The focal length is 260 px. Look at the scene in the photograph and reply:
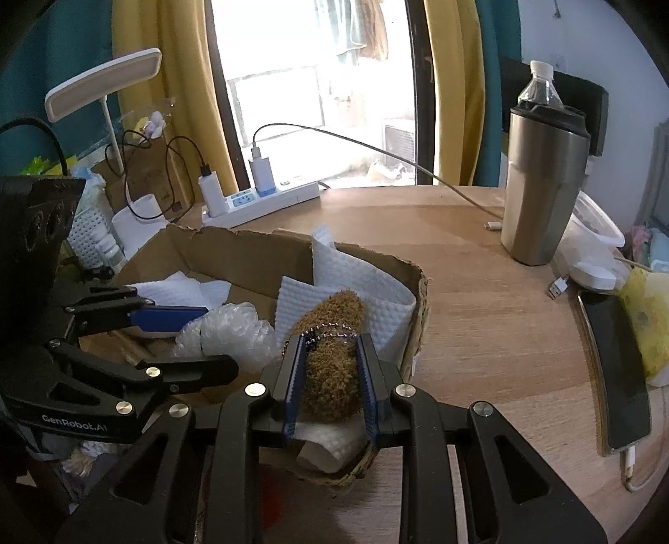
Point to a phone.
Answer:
(619, 360)

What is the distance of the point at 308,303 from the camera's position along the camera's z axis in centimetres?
15.9

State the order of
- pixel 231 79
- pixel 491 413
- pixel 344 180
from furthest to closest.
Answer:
pixel 344 180 > pixel 231 79 > pixel 491 413

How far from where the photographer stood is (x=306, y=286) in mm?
161

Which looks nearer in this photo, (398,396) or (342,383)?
(398,396)

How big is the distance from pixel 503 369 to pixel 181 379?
0.20m

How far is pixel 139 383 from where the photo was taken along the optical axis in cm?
8.2

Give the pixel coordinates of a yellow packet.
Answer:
(648,318)

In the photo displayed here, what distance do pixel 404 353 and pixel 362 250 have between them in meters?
0.07

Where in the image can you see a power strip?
[259,205]

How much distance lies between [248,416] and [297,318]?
9.5 centimetres

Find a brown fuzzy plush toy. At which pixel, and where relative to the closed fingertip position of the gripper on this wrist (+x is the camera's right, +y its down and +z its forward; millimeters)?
[335,335], offset (1, -7, -7)

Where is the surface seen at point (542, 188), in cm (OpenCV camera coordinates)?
(19.2, -7.7, 16.5)

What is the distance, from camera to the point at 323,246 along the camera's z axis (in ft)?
0.50

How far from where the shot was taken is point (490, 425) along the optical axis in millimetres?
56

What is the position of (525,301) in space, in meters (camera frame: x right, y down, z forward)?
(0.180, 0.025, 0.187)

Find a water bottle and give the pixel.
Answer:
(540, 84)

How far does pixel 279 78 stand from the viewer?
1.40m

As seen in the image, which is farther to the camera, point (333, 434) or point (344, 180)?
point (344, 180)

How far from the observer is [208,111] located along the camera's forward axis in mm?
412

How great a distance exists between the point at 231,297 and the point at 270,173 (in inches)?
8.69

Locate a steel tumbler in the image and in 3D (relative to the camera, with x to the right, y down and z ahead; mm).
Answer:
[544,188], at (193, -77, 163)

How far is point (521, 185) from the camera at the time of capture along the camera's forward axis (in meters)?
0.18
